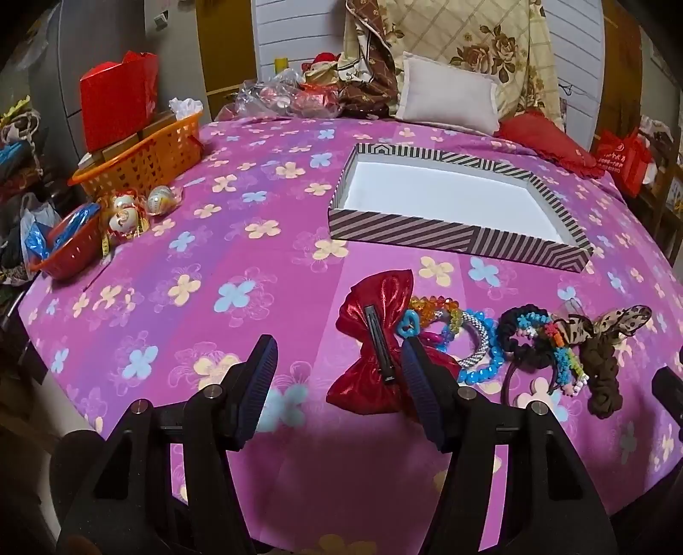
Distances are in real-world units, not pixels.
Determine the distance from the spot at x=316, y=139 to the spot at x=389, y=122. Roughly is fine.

24 cm

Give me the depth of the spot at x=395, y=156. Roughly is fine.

40 cm

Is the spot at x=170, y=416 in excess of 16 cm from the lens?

no

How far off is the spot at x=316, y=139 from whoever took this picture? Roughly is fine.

54 cm

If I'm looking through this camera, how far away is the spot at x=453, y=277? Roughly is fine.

23 cm

